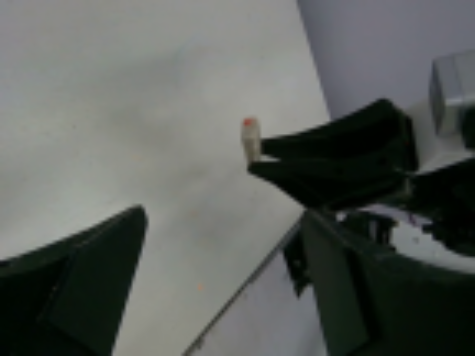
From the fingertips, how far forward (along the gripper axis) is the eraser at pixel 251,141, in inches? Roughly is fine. 4
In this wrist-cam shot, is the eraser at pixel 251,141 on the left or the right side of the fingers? right
